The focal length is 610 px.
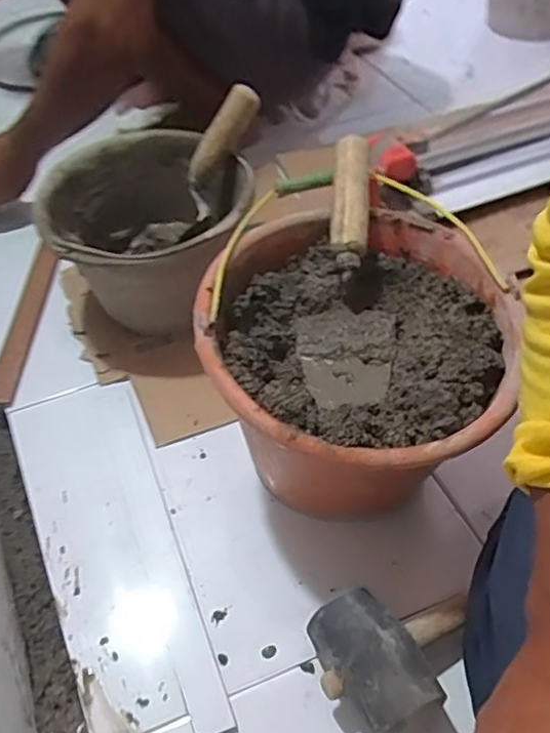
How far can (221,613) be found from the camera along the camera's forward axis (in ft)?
1.783

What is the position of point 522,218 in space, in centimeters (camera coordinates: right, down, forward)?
(35.0, -20.2, 93.8)

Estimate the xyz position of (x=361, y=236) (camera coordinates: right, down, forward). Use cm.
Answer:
(7.7, -11.4, 58.8)

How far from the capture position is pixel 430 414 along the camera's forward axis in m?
0.465

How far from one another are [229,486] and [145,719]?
24.6 centimetres

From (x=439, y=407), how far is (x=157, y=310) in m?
0.382

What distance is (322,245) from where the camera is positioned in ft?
2.097

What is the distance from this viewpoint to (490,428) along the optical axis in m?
0.455

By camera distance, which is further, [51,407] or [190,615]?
[51,407]

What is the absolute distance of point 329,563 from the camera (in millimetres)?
584

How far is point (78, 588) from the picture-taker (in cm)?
55.8

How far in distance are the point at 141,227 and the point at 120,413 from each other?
0.961 ft

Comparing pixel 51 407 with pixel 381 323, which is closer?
pixel 381 323

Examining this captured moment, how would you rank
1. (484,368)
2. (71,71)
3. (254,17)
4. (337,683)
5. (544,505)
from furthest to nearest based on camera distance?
(254,17)
(71,71)
(484,368)
(337,683)
(544,505)

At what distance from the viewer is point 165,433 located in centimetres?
69.1

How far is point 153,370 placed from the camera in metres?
0.755

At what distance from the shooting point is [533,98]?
977 millimetres

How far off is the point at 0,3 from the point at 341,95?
75.1 centimetres

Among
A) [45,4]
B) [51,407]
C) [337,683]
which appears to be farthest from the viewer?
[45,4]

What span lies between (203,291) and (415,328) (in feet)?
0.634

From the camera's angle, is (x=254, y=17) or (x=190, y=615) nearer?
(x=190, y=615)

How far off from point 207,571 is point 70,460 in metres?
0.210

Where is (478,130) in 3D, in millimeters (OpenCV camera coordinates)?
(288, -328, 960)
